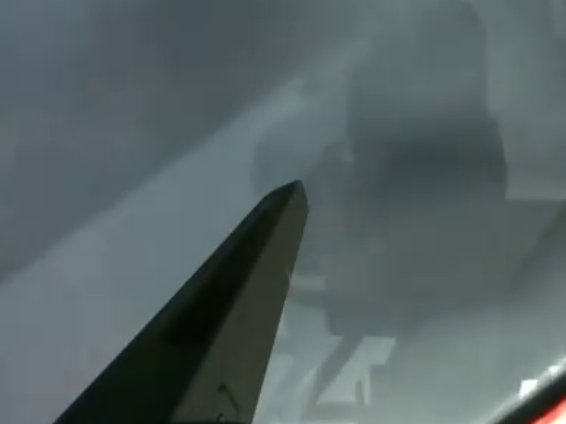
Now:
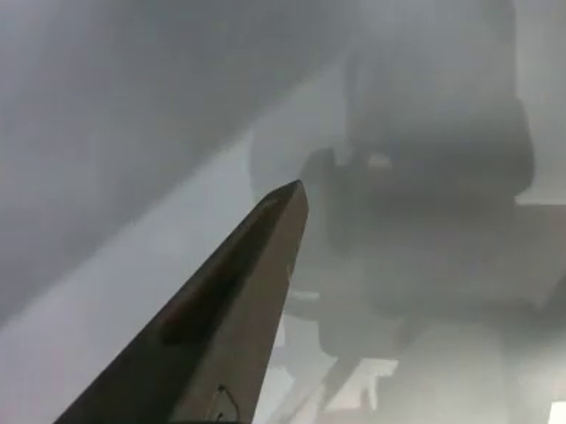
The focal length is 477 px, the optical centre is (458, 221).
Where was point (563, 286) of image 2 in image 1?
[527, 267]
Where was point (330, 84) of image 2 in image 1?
[328, 96]
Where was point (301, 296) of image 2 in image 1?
[300, 278]
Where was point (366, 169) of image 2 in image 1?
[359, 168]
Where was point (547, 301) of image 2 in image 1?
[514, 280]
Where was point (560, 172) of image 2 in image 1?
[524, 171]
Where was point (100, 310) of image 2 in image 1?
[116, 292]
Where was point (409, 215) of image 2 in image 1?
[397, 207]
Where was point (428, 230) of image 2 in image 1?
[413, 220]
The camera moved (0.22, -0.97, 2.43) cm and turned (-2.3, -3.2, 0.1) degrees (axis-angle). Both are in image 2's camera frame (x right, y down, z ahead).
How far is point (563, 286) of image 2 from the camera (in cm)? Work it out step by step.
Match in image 1: (527, 267)
Lens distortion: small
Corrected for the turn = (527, 267) rotated by (2.3, 3.2, -0.1) degrees = (554, 248)
Parallax in y = 248 - 286 = -38 px
Pixels from centre = 248 - 221 = 27 px
Depth = (focal length * move down - pixels from centre * move ahead) / parallax = (477 * (-0.97) - 27 * 2.43) / (-38) = (-462.69 - 65.61) / (-38) = -528.3 / (-38) = 13.9 cm
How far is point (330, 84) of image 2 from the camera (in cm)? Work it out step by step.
Match in image 1: (328, 96)
Lens distortion: small
Corrected for the turn = (328, 96) rotated by (2.3, 3.2, -0.1) degrees = (355, 77)
Parallax in x = 355 - 330 = 25 px
Pixels from centre = 355 - 458 = -103 px
Depth = (focal length * move right - pixels from centre * move ahead) / parallax = (477 * 0.22 - (-103) * 2.43) / 25 = (104.94 - (-250.29)) / 25 = 355.23 / 25 = 14.2 cm
